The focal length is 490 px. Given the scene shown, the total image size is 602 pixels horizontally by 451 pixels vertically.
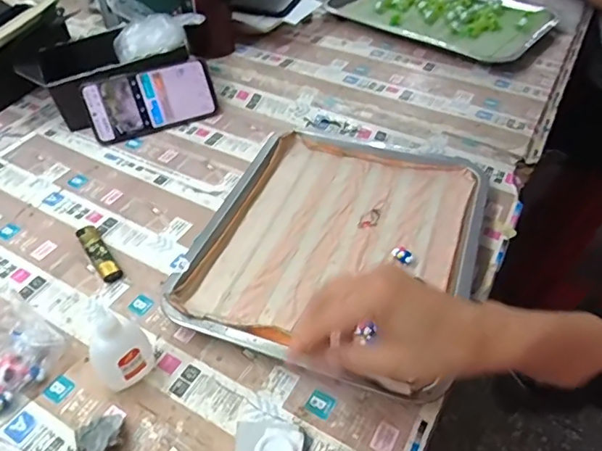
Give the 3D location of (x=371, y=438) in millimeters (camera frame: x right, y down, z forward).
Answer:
(53, 160, 370)

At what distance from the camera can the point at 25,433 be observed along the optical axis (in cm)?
37.3

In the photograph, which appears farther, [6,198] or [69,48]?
[69,48]

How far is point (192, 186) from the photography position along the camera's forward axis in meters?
0.57

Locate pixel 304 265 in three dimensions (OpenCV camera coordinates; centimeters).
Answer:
(0.3, 4.0, 48.5)

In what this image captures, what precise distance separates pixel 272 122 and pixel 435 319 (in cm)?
42.8

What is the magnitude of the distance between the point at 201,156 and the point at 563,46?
551 mm

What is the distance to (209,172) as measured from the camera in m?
0.59

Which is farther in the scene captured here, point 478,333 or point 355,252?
point 355,252

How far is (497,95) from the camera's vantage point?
0.64 metres

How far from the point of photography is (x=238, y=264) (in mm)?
489

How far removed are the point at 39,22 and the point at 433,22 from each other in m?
0.58

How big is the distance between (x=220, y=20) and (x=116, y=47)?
14.9 centimetres

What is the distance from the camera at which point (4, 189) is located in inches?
22.26

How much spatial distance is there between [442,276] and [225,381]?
22.4cm

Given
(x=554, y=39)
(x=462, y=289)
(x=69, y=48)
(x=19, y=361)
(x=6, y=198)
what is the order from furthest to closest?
1. (x=554, y=39)
2. (x=69, y=48)
3. (x=6, y=198)
4. (x=462, y=289)
5. (x=19, y=361)

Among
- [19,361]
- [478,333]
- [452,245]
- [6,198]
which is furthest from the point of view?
[6,198]

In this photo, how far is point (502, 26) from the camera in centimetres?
74.9

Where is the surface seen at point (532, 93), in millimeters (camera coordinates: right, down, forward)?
(301, -172, 641)

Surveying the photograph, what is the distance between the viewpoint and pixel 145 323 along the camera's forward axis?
44.2cm

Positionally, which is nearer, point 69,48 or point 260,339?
point 260,339

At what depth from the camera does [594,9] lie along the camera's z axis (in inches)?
29.87

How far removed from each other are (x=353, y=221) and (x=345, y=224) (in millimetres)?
11
